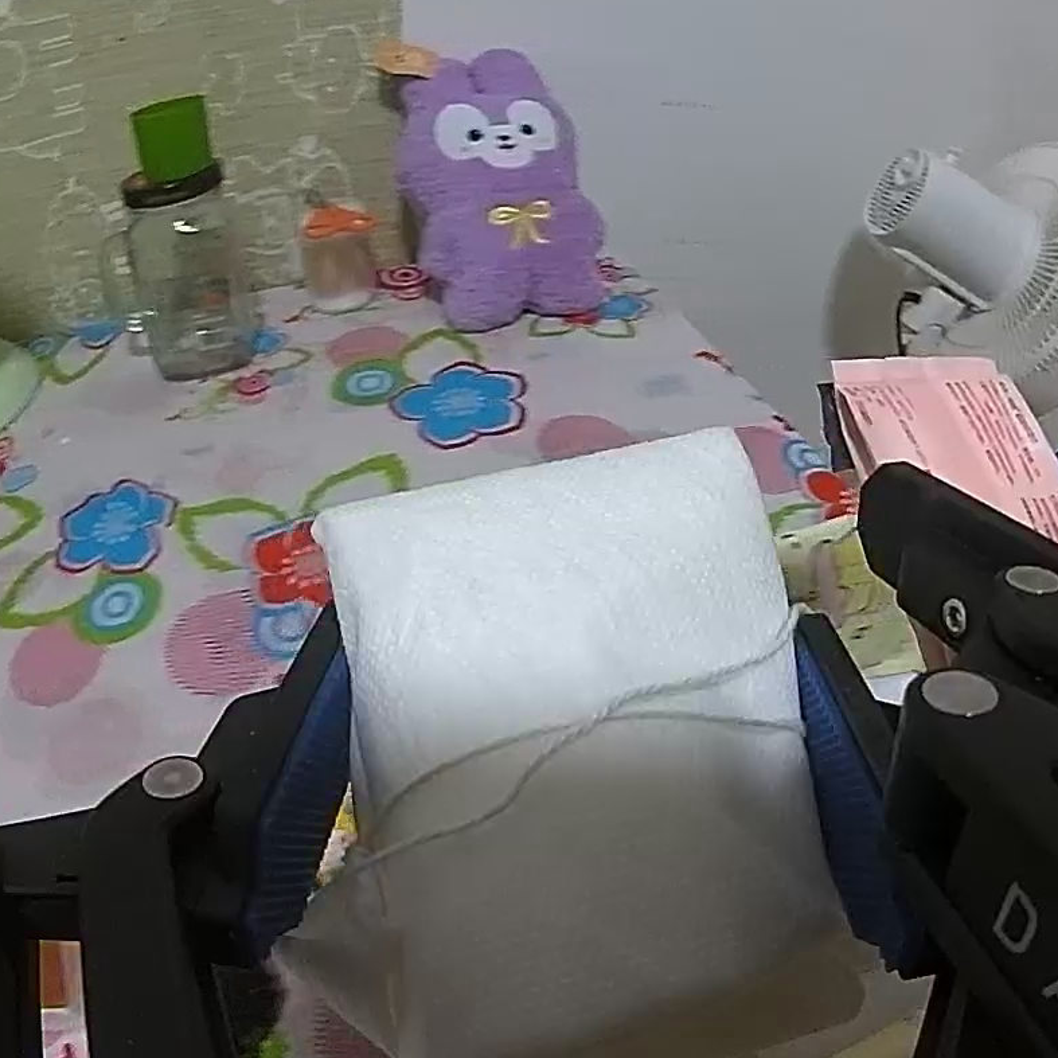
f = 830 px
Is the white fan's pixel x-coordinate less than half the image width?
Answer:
no
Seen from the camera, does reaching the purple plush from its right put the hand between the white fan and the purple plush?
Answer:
yes
